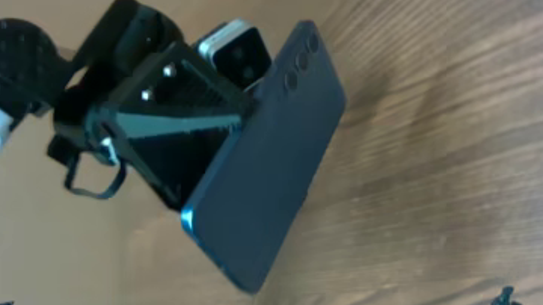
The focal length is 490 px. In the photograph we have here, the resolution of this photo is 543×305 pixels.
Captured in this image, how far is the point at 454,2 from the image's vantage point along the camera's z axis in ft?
1.245

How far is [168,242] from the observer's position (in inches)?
31.87

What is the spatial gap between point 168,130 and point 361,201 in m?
0.221

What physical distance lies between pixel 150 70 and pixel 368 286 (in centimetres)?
26.0

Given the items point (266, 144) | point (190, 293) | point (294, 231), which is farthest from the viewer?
point (190, 293)

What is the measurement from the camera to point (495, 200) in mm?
332

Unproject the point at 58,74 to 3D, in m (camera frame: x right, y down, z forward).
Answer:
(-0.150, -0.055, 0.337)

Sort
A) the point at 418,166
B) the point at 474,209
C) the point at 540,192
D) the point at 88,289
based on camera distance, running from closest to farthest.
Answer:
the point at 540,192 → the point at 474,209 → the point at 418,166 → the point at 88,289

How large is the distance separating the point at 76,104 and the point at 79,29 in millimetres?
690

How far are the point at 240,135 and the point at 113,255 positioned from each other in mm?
868

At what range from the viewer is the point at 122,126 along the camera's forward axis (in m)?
0.280

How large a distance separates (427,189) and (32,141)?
0.881 meters

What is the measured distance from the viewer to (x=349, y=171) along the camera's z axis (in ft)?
1.497

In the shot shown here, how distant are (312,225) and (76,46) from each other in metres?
0.759

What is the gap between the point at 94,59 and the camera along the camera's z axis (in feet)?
1.191

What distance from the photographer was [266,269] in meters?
0.281

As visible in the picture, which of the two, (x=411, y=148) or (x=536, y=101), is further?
(x=411, y=148)

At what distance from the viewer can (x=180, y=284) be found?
29.63 inches

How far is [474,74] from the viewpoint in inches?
14.06

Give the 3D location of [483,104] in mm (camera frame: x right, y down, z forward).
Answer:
(148, -33, 348)

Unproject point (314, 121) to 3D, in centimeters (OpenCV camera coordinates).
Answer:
(2.7, -2.0, 31.5)

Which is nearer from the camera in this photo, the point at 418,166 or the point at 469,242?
the point at 469,242

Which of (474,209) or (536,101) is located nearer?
(536,101)
